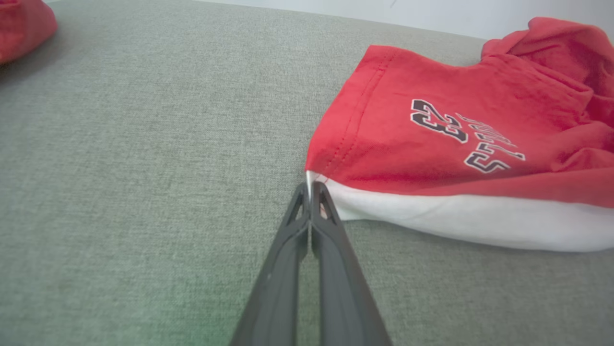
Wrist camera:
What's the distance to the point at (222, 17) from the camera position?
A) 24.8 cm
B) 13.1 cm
A) 24.8 cm
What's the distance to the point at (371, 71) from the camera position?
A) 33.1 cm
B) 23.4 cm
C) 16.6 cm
C) 16.6 cm
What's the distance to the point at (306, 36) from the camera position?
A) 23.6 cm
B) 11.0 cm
A) 23.6 cm
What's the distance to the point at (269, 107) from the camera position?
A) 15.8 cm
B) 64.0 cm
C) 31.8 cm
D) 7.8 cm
A) 15.8 cm
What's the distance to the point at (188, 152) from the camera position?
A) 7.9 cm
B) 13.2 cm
B) 13.2 cm
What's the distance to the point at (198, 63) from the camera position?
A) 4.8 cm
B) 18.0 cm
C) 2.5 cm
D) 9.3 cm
B) 18.0 cm
